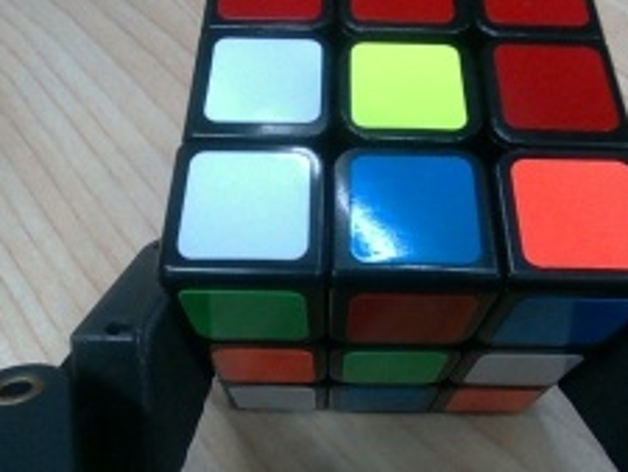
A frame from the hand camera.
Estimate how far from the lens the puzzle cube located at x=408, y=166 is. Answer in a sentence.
The puzzle cube located at x=408, y=166 sits about 2.5 inches away.
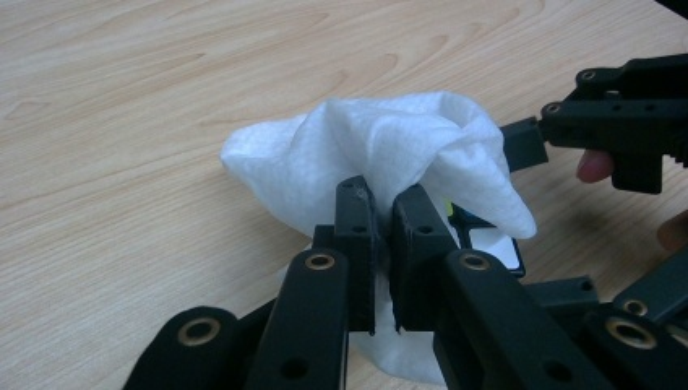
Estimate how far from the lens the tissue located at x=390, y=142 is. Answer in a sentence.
The tissue located at x=390, y=142 sits about 3.8 inches away.
